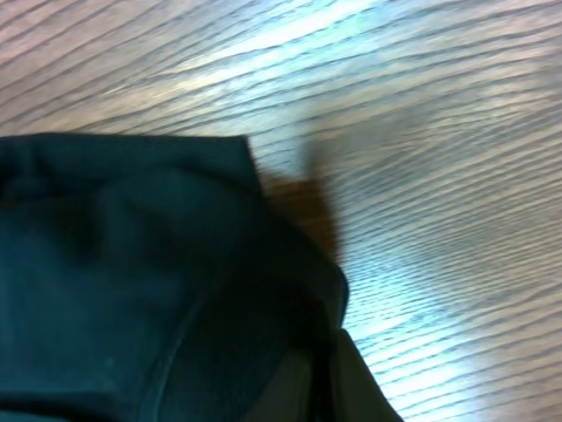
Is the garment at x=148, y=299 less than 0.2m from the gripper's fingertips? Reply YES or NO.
YES.
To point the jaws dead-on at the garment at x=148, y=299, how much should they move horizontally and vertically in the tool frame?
0.088m to the left and 0.051m down.
